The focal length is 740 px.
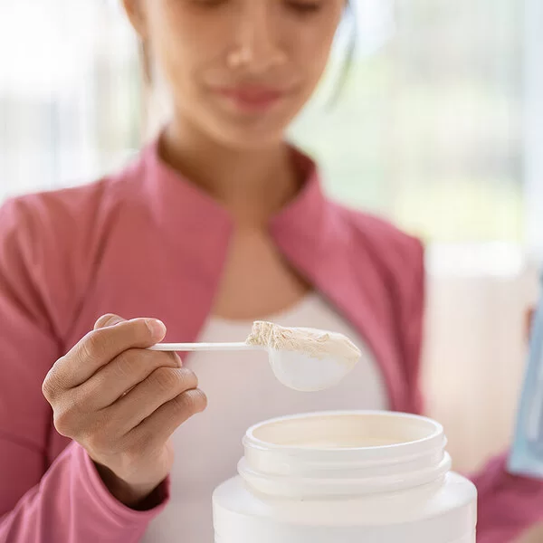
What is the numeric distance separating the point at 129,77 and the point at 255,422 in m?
1.68

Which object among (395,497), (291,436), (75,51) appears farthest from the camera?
(75,51)

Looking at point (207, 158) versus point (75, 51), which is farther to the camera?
point (75, 51)

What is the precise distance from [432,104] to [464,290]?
0.54 meters

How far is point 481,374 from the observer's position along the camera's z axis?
188 cm

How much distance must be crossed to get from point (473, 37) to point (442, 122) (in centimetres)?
24

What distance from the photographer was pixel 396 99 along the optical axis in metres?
2.14

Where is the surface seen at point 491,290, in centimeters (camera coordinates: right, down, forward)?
(57, 5, 192)

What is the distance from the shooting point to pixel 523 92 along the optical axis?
2053 millimetres

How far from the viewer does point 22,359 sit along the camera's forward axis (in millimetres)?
514

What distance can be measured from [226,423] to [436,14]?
5.81 feet

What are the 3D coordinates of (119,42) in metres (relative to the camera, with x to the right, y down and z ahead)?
(-0.42, -0.64, 2.06)

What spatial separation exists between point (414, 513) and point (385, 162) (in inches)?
74.7

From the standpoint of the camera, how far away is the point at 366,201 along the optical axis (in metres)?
2.24

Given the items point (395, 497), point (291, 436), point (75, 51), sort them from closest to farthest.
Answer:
point (395, 497) < point (291, 436) < point (75, 51)

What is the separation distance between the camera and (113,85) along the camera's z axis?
81.6 inches

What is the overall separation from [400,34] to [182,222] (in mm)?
1681

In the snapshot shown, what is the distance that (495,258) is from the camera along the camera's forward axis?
206cm

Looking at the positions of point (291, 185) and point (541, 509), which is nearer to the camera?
point (541, 509)

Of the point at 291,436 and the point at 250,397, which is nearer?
the point at 291,436

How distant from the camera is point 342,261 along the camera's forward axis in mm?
699

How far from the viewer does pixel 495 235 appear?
2.08 metres

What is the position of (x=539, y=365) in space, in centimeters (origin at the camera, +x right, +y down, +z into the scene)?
(20, 7, 55)
